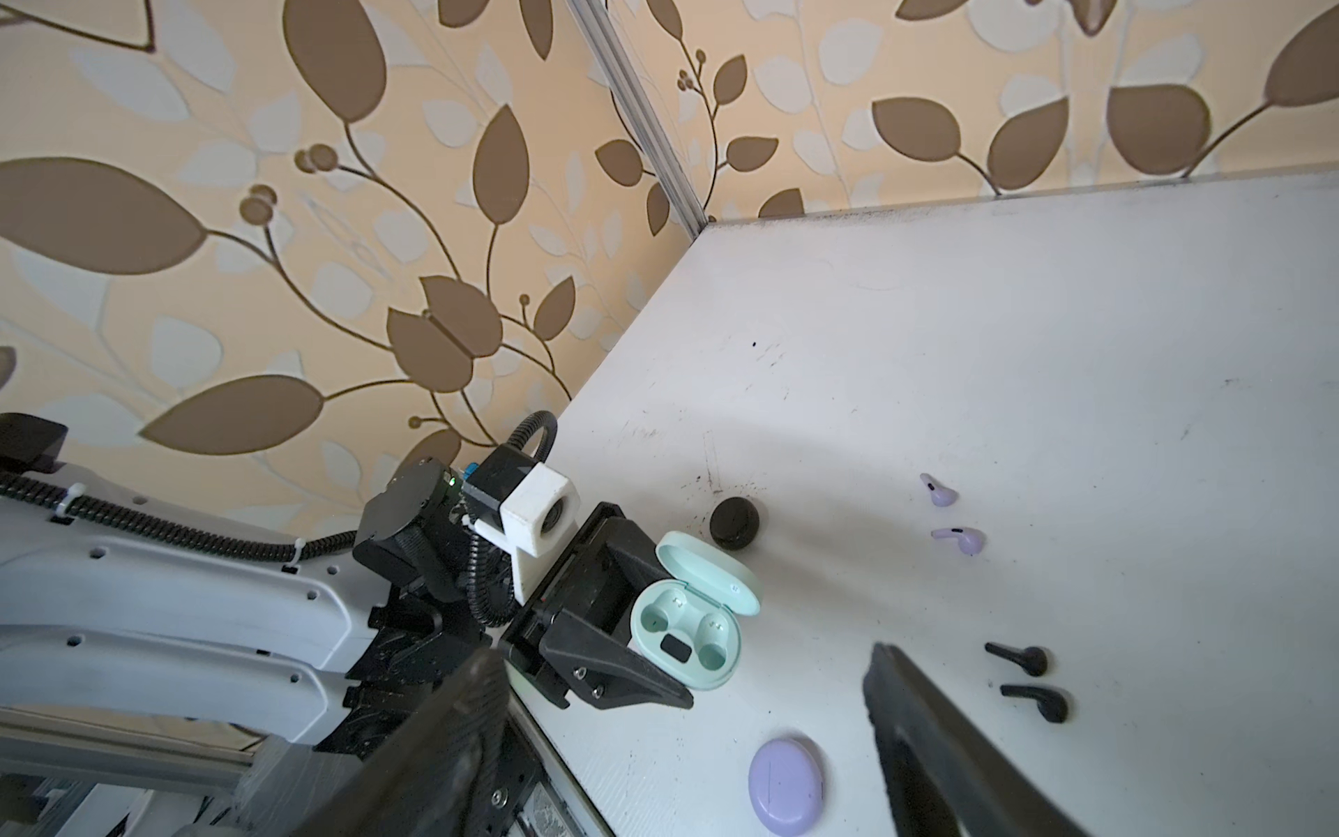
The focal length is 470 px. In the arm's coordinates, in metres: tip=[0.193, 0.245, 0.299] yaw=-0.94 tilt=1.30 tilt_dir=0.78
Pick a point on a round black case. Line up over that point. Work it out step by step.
Round black case: at (734, 524)
Spot straight below the gripper: (917, 833)
Error right in the image ≈ -0.087 m
Error up in the image ≈ 0.210 m
Image right, in the arm's axes = (cos(yaw), sin(yaw)) = (cos(-0.94), sin(-0.94)) = (0.590, -0.808)
Image up, in the arm's axes = (-sin(yaw), cos(yaw)) = (0.808, 0.590)
Move = error right × image right + error up × image up = -0.087 × (0.590, -0.808) + 0.210 × (0.808, 0.590) = (0.118, 0.194) m
New position = tip + move = (0.193, 0.245) + (0.118, 0.194) = (0.311, 0.439) m
Length of the move = √(0.118² + 0.194²) = 0.227 m
Lined up to begin with (within 0.02 m)? 0.227 ≥ 0.02, so no
